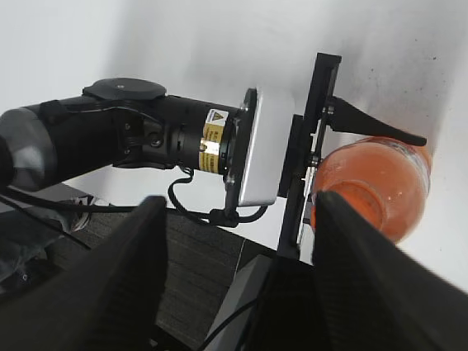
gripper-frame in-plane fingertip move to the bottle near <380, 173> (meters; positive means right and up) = (0.074, -0.032)
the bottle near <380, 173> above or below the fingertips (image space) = above
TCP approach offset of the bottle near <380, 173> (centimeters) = 8.4
